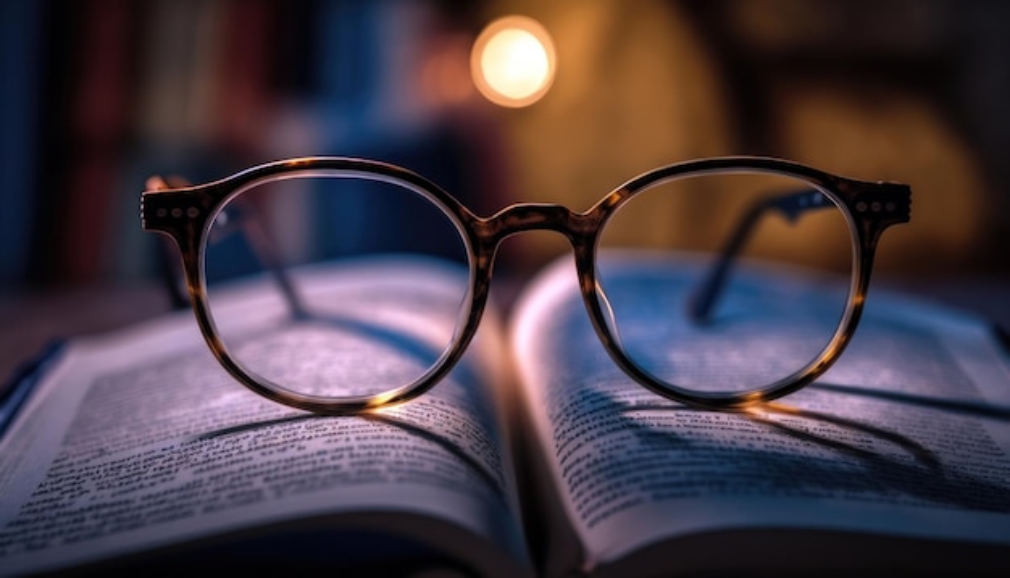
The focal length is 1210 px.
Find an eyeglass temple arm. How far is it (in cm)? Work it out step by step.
Pixel: (250, 238)
Endpoints: (147, 186), (302, 301)
Size in pixels = √((302 - 147)² + (301 - 186)²) = 193 px
Actual size ≈ 4.1 cm
Distance from the camera = focal length · actual size / size in pixels = 1210 · 4.1 / 193 = 25.7 cm
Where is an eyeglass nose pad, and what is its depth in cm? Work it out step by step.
Pixel: (609, 315)
Endpoints: (597, 283), (621, 347)
Size in pixels = √((621 - 597)² + (347 - 283)²) = 68 px
Actual size ≈ 1.2 cm
Distance from the camera = focal length · actual size / size in pixels = 1210 · 1.2 / 68 = 21.4 cm
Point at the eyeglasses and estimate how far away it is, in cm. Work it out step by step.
Pixel: (431, 325)
Endpoints: (186, 280), (870, 267)
Size in pixels = √((870 - 186)² + (280 - 267)²) = 684 px
Actual size ≈ 14.4 cm
Distance from the camera = focal length · actual size / size in pixels = 1210 · 14.4 / 684 = 25.5 cm
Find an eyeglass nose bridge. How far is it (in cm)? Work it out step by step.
Pixel: (538, 223)
Endpoints: (479, 223), (597, 221)
Size in pixels = √((597 - 479)² + (223 - 221)²) = 118 px
Actual size ≈ 2.1 cm
Distance from the camera = focal length · actual size / size in pixels = 1210 · 2.1 / 118 = 21.5 cm
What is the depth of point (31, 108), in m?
0.318
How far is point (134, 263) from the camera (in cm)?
33.0
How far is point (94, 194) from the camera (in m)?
0.324
